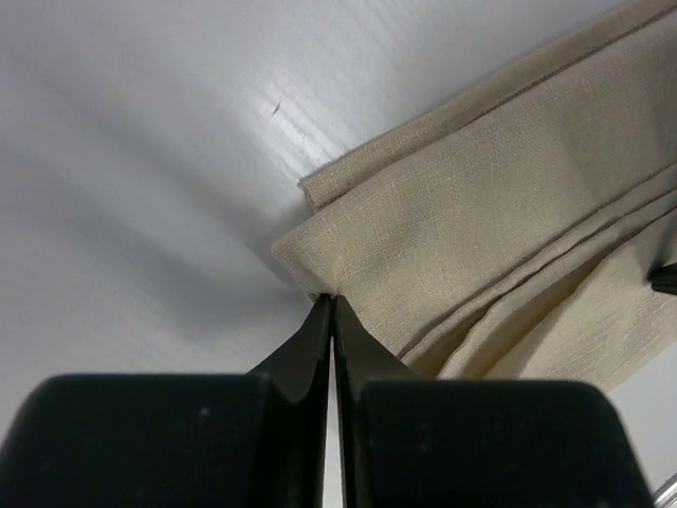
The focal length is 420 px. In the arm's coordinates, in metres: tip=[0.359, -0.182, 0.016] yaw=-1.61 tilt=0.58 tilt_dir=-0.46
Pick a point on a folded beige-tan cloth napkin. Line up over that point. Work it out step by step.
Folded beige-tan cloth napkin: pixel (497, 212)
Where the gripper would land: (328, 303)
Error right in the picture ≈ 0.066 m
Error up in the picture ≈ 0.031 m
Picture right, in the arm's axes = (cos(yaw), sin(yaw)) = (cos(-1.61), sin(-1.61)) = (-0.039, -0.999)
Picture up, in the arm's axes = (-sin(yaw), cos(yaw)) = (0.999, -0.039)
Move = error right · picture right + error up · picture up = 0.066 · (-0.039, -0.999) + 0.031 · (0.999, -0.039) = (0.028, -0.067) m
Goal = tip + move = (0.359, -0.182) + (0.028, -0.067) = (0.387, -0.249) m
Distance to move = √(0.028² + (-0.067)²) = 0.073 m
Lined up already (within 0.02 m)? 0.073 ≥ 0.02, so no
